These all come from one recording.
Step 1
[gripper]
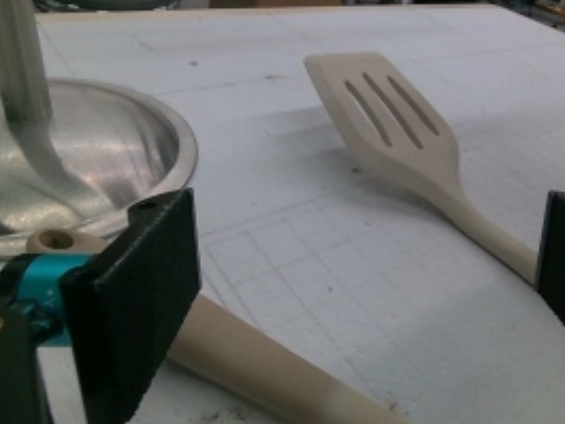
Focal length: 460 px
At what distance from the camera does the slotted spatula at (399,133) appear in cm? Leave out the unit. 24.4
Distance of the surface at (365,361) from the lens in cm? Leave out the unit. 16.4
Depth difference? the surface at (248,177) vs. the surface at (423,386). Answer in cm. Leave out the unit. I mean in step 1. 8.1
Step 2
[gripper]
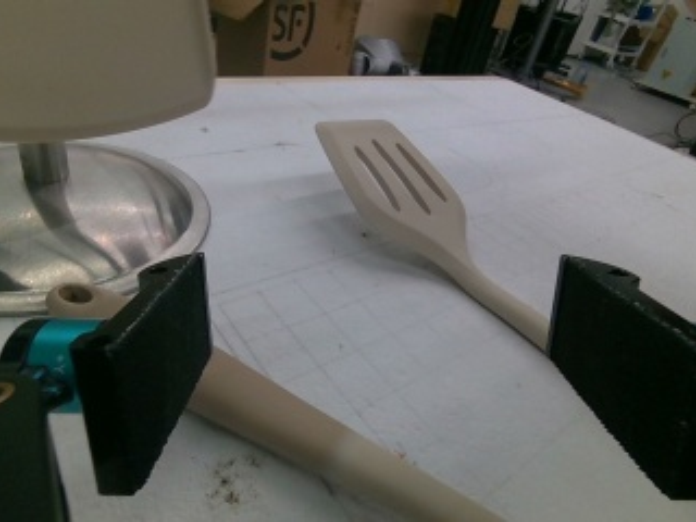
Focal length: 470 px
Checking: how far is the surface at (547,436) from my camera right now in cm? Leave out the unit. 18.3
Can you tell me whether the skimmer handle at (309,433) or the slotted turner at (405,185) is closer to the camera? skimmer handle
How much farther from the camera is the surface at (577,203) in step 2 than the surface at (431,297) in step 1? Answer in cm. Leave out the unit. 19.0
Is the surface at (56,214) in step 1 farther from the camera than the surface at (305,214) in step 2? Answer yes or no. no
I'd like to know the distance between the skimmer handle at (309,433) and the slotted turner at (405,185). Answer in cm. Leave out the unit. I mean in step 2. 16.8
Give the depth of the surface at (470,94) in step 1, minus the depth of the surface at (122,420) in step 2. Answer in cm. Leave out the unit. 30.6
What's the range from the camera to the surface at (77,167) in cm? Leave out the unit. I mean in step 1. 22.1
